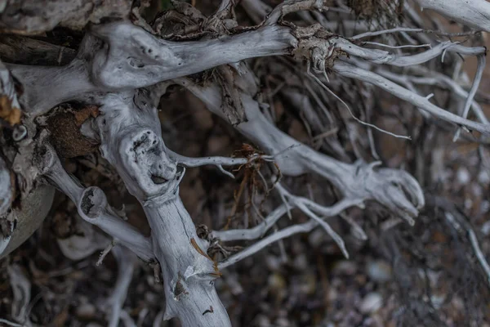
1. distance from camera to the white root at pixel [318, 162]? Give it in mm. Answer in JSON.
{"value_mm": 876}
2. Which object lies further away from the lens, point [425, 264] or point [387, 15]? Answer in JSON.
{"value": "point [425, 264]"}
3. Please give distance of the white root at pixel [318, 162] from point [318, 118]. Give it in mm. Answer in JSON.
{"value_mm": 84}
